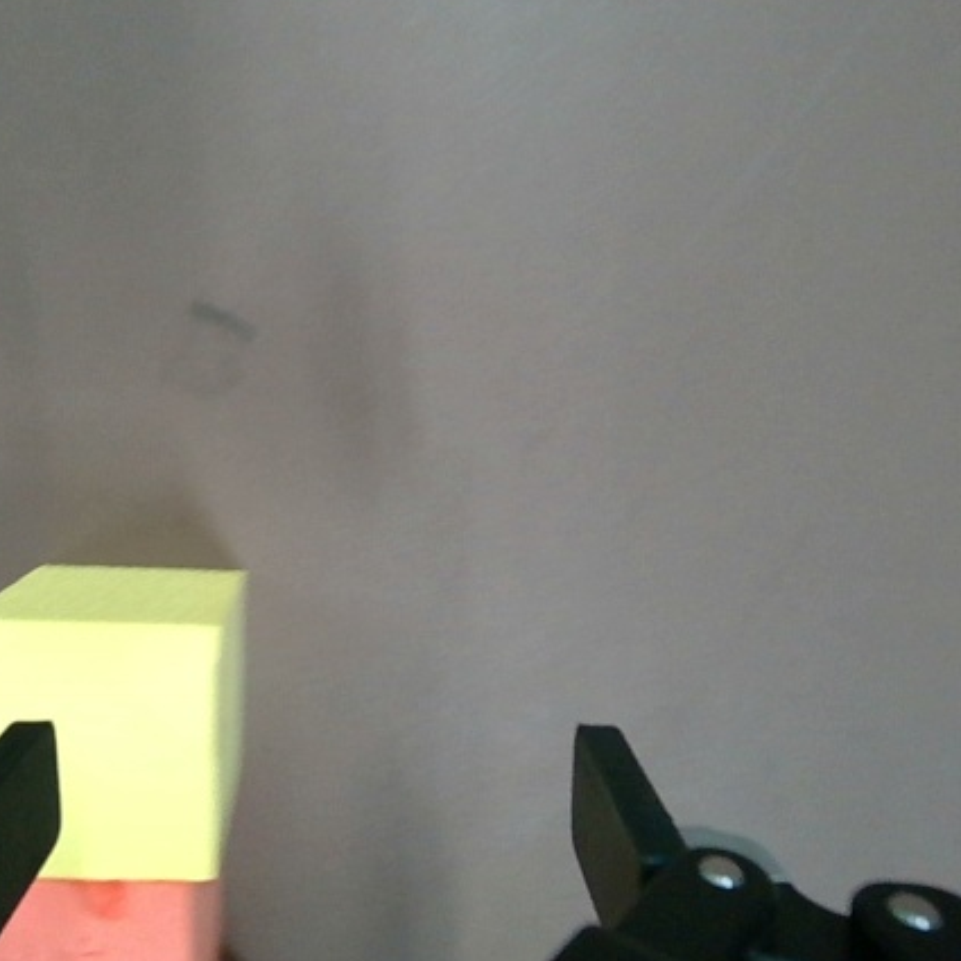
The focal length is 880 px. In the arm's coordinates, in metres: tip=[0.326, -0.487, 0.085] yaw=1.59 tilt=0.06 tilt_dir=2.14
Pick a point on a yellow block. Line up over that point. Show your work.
Yellow block: pixel (105, 699)
Going straight down, the gripper lands at: (320, 642)
Gap right in the picture ≈ -0.047 m
Gap up in the picture ≈ 0.006 m, ignoring height (the point only appears below the landing spot because of the viewpoint)
Picture right, in the arm's axes = (cos(yaw), sin(yaw)) = (cos(1.59), sin(1.59)) = (-0.019, 1.000)
Picture up, in the arm's axes = (-sin(yaw), cos(yaw)) = (-1.000, -0.019)
Move = gap right · picture right + gap up · picture up = -0.047 · (-0.019, 1.000) + 0.006 · (-1.000, -0.019) = (-0.005, -0.047) m
Target = tip + move = (0.326, -0.487) + (-0.005, -0.047) = (0.321, -0.534) m
Distance to move = √((-0.005)² + (-0.047)²) = 0.047 m
Lined up to begin with (within 0.02 m)? 0.047 ≥ 0.02, so no
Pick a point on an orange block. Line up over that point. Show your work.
Orange block: pixel (105, 937)
Going straight down, the gripper lands at: (320, 642)
Gap right in the picture ≈ -0.050 m
Gap up in the picture ≈ -0.050 m
Picture right, in the arm's axes = (cos(yaw), sin(yaw)) = (cos(1.59), sin(1.59)) = (-0.019, 1.000)
Picture up, in the arm's axes = (-sin(yaw), cos(yaw)) = (-1.000, -0.019)
Move = gap right · picture right + gap up · picture up = -0.050 · (-0.019, 1.000) + (-0.050) · (-1.000, -0.019) = (0.051, -0.049) m
Target = tip + move = (0.326, -0.487) + (0.051, -0.049) = (0.377, -0.536) m
Distance to move = √(0.051² + (-0.049)²) = 0.071 m
Lined up to begin with (within 0.02 m)? 0.071 ≥ 0.02, so no
